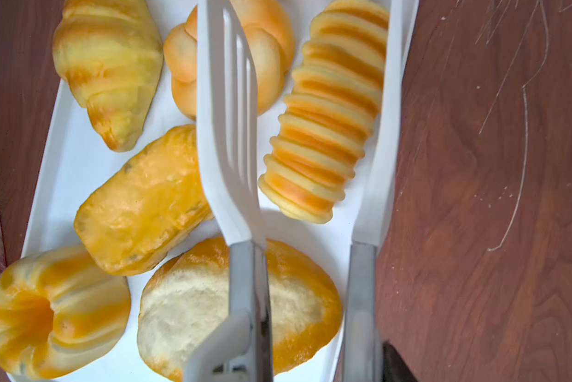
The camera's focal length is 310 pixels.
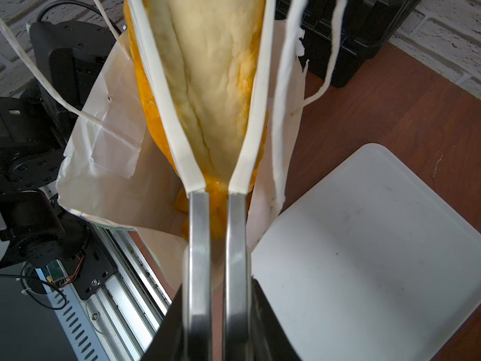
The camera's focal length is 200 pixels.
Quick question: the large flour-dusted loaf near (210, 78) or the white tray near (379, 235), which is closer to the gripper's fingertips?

The large flour-dusted loaf.

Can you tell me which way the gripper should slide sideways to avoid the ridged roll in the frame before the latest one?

Left.

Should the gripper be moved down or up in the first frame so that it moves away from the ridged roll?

Down.

